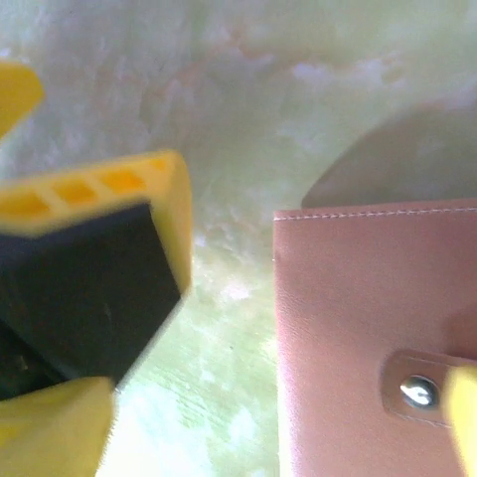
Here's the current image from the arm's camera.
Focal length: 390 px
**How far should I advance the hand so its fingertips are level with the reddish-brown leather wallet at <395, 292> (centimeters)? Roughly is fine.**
3 centimeters

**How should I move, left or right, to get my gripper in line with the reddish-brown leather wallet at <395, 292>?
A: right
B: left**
A

